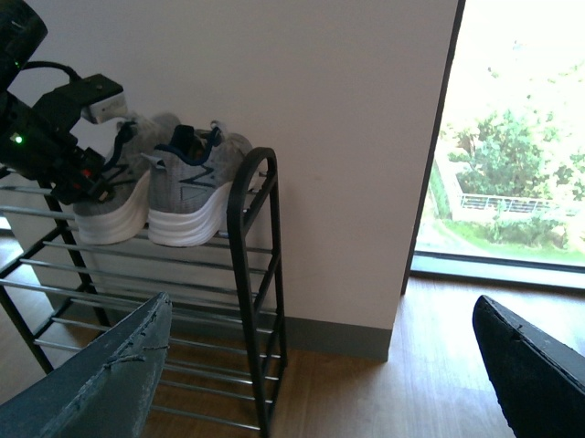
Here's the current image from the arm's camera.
How far are you from the sneaker at column 112, row 221? Measure from the fingertips. Give it in cm.
36.4 centimetres
